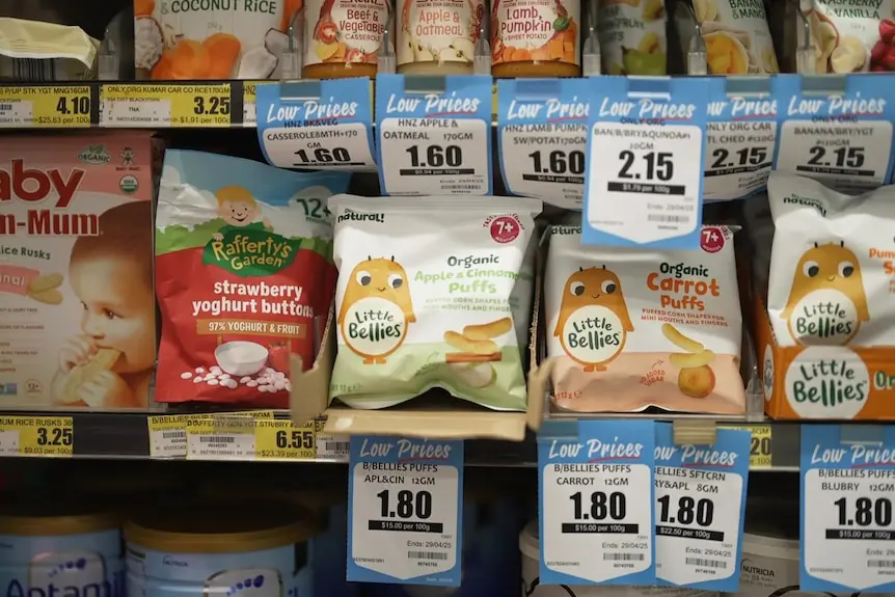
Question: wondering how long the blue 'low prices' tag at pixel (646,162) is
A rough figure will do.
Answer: Approx. 11 centimetres.

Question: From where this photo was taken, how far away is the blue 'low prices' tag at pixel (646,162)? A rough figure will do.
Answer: Approx. 93 centimetres.

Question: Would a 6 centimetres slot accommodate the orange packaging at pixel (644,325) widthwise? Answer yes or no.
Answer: No.

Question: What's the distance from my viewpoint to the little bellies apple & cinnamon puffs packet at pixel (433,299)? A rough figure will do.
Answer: Approx. 98 centimetres.

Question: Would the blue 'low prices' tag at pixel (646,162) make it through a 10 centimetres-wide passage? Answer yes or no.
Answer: Yes.

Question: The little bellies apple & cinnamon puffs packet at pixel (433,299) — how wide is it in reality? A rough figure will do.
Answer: Approx. 14 centimetres.

